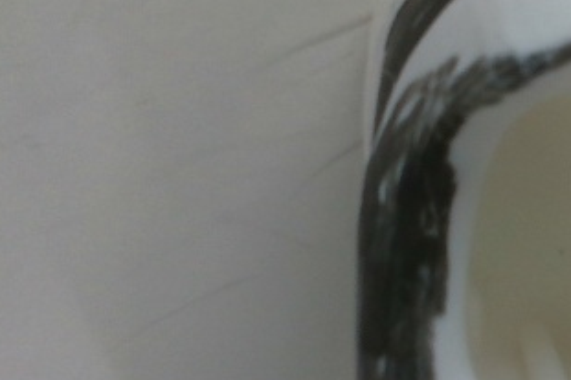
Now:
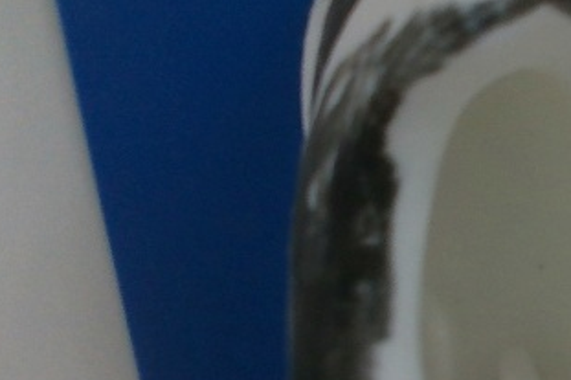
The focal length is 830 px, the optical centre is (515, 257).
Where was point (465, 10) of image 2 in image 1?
moved
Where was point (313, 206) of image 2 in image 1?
moved
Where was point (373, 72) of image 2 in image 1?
moved
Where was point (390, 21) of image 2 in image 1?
moved
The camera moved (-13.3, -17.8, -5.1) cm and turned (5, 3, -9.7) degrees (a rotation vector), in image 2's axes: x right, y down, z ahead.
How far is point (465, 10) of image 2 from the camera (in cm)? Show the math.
In image 1: it moved, so can't triangulate
Depth by eye ≈ 10.2 cm
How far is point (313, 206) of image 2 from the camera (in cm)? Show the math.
In image 1: it moved, so can't triangulate
Depth by eye ≈ 10.7 cm
